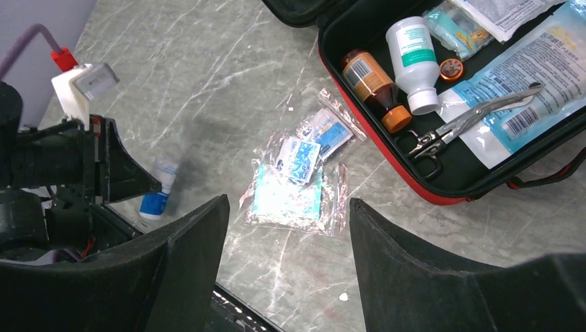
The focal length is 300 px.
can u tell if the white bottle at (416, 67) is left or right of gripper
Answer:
right
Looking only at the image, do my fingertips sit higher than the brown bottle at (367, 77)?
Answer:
no
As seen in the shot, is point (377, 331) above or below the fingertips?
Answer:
below
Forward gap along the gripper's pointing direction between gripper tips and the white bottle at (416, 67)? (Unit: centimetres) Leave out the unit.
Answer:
19.3
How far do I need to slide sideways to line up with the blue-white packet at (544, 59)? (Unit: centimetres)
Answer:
24.7 to the right
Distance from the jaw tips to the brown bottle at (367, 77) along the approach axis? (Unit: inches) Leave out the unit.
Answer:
7.8
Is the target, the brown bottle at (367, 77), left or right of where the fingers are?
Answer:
right
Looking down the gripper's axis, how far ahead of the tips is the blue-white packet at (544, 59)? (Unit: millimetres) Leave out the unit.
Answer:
187
